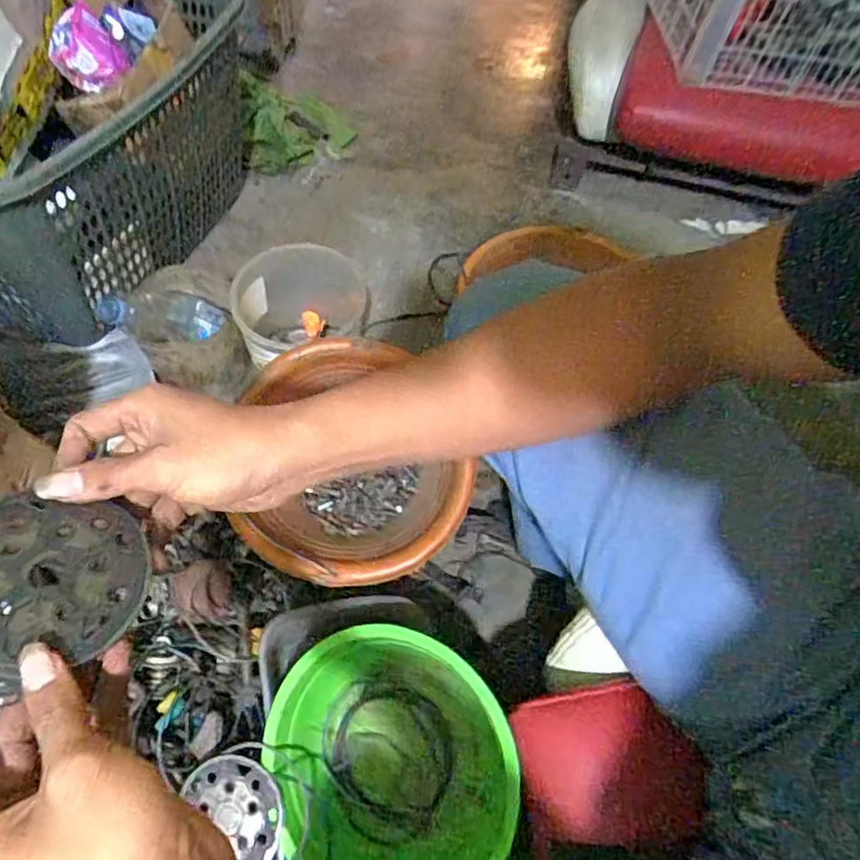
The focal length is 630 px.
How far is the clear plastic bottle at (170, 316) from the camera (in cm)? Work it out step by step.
Endpoints: (97, 315), (229, 315)
Real size ≈ 17.4 cm
Size in the image = 229 - 97 = 132 px
Distance from the camera = focal length × real size / size in the image = 630 × 17.4 / 132 = 83.0 cm
